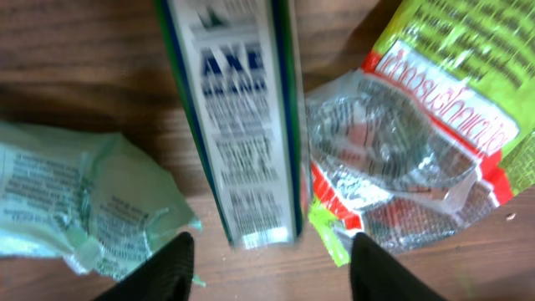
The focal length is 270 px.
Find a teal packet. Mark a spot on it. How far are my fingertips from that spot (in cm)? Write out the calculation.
Where the fingertips would meet: at (265, 247), depth ≈ 9.5 cm
Teal packet: at (95, 209), depth ≈ 9.4 cm
Forward = object depth - fingertip depth = 9.4 - 9.5 = -0.1 cm
Right of the fingertips ≈ -6.0 cm
Down from the fingertips ≈ -1.3 cm
Distance = sqrt(forward^2 + right^2 + down^2) = sqrt((-0.1)^2 + (-6.0)^2 + (-1.3)^2) = 6.1 cm
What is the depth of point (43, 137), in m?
0.099
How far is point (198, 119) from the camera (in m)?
0.072
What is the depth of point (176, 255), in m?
0.075
